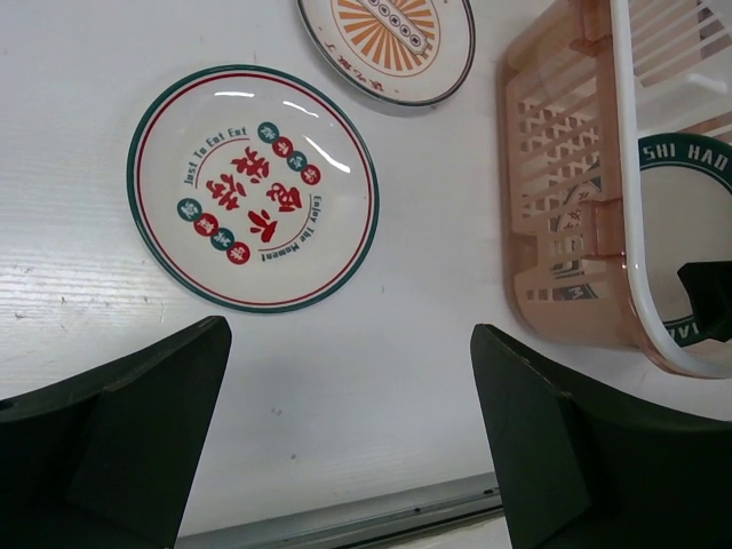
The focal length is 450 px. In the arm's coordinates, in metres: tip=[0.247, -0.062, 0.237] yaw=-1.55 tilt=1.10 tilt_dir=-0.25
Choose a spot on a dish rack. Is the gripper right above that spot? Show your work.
Dish rack: pixel (603, 74)
Where the gripper would land: (225, 337)
Error right in the image: about 0.257 m
Error up in the image: about 0.213 m
Image right, in the arm's axes = (cos(yaw), sin(yaw)) = (cos(-1.55), sin(-1.55)) = (0.021, -1.000)
Image up, in the arm's axes = (-sin(yaw), cos(yaw)) = (1.000, 0.021)
Move = error right * image right + error up * image up = 0.257 * (0.021, -1.000) + 0.213 * (1.000, 0.021) = (0.218, -0.253) m
Target = tip + move = (0.247, -0.062) + (0.218, -0.253) = (0.465, -0.315) m
Distance to move = sqrt(0.218^2 + (-0.253)^2) = 0.334 m
Lined up (within 0.02 m)? 0.334 >= 0.02, so no
